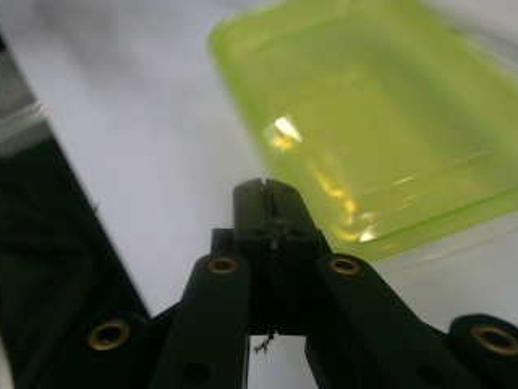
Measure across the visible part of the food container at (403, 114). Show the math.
Actual size ≈ 15.7 cm
Opposite edges: (260, 154), (503, 68)
Size in the image = √((503 − 260)² + (154 − 68)²) = 258 px
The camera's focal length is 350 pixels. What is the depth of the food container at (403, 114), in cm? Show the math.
Distance from the camera = focal length × actual size / size in the image = 350 × 15.7 / 258 = 21.3 cm
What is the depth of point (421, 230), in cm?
16.4
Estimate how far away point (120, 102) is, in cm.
24.2
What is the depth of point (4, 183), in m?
0.214
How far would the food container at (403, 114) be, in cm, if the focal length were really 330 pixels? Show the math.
Distance from the camera = focal length × actual size / size in the image = 330 × 15.7 / 258 = 20.1 cm
